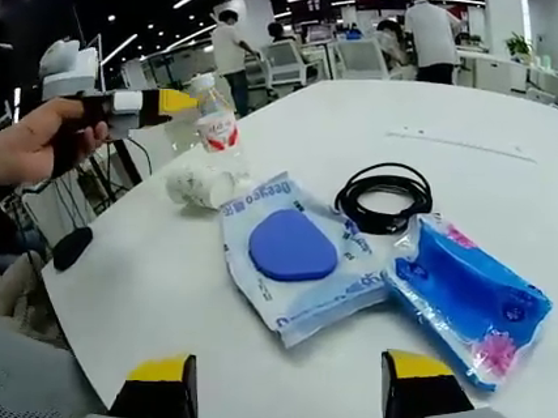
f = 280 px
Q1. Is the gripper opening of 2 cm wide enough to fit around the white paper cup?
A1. No.

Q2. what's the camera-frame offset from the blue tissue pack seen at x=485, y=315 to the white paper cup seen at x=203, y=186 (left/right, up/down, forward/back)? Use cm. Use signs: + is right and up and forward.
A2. -24.8, 12.3, 18.4

